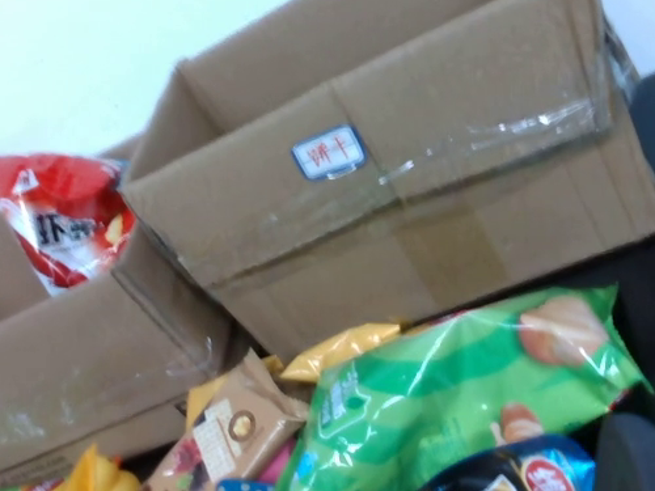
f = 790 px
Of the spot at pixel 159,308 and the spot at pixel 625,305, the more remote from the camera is the spot at pixel 159,308.
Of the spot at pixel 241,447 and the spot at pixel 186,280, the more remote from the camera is the spot at pixel 186,280.
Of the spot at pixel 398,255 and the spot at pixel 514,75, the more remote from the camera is the spot at pixel 398,255.
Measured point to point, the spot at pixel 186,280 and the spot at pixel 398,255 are 14.3 centimeters apart.
